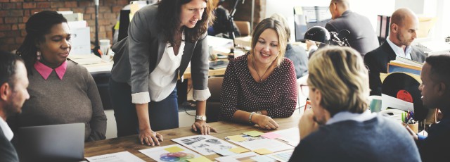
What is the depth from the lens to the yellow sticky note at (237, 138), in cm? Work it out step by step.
Edge pixels: (227, 138), (245, 138)
Real size across the view: about 7.5 cm
Size in pixels = 245 - 227 = 18 px
Focal length: about 520 px
Distance = focal length * real size / size in pixels = 520 * 7.5 / 18 = 216.7 cm
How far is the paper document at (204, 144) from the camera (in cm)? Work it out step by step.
Edge pixels: (171, 140), (236, 146)
Real size across the view: about 26.9 cm
Size in pixels = sqrt((236 - 171)^2 + (146 - 140)^2) = 65 px
Distance = focal length * real size / size in pixels = 520 * 26.9 / 65 = 215.2 cm
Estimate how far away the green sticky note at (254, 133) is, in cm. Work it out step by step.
Edge pixels: (242, 133), (264, 133)
Real size across the view: about 9.5 cm
Size in pixels = 264 - 242 = 22 px
Distance = focal length * real size / size in pixels = 520 * 9.5 / 22 = 224.5 cm
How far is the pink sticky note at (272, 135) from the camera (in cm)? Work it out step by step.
Edge pixels: (261, 135), (281, 136)
Real size across the view: about 8.7 cm
Size in pixels = sqrt((281 - 261)^2 + (136 - 135)^2) = 20 px
Distance = focal length * real size / size in pixels = 520 * 8.7 / 20 = 226.2 cm
